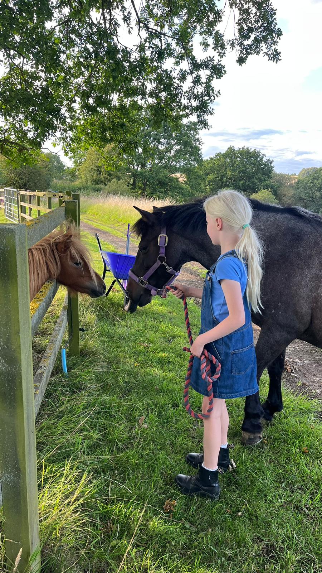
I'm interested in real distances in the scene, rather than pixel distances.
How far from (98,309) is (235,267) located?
348 centimetres

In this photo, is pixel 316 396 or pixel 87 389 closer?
pixel 87 389

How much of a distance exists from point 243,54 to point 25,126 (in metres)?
4.74

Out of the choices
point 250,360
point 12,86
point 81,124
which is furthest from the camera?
point 81,124

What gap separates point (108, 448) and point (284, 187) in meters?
56.4

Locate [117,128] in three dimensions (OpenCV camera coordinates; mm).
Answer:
(-1027, -3772, 6992)

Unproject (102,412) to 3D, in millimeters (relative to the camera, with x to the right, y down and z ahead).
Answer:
(-524, 1131, 2631)

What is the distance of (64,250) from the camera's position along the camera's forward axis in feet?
8.87

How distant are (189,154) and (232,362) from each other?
38.6 m

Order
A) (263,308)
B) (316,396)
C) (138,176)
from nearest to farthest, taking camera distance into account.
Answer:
(263,308), (316,396), (138,176)

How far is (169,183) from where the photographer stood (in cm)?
3528

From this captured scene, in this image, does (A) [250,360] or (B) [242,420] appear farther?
(B) [242,420]

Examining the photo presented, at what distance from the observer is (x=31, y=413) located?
1.13 meters

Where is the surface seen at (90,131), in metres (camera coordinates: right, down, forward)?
(-1.74, -3.82, 7.23)

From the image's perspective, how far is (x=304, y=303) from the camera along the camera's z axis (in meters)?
2.46

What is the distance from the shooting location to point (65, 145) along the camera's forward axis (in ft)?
24.2

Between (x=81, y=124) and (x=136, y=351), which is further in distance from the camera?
(x=81, y=124)

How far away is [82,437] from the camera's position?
2.28m

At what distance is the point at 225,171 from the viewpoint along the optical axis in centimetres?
4853

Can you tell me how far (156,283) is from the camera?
10.7 ft

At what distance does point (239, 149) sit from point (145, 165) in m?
22.1

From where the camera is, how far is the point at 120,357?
3629mm

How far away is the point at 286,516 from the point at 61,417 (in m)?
1.79
